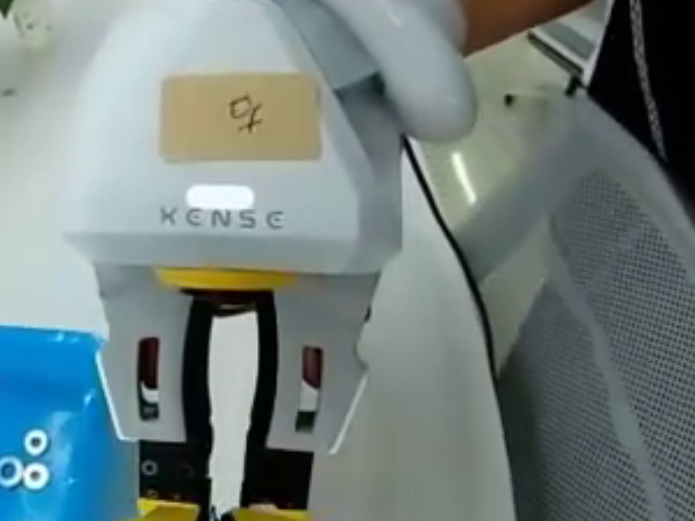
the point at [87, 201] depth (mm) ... 72
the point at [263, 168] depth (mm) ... 76
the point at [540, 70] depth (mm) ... 2626
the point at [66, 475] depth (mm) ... 222
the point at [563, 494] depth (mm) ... 284
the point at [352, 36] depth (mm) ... 83
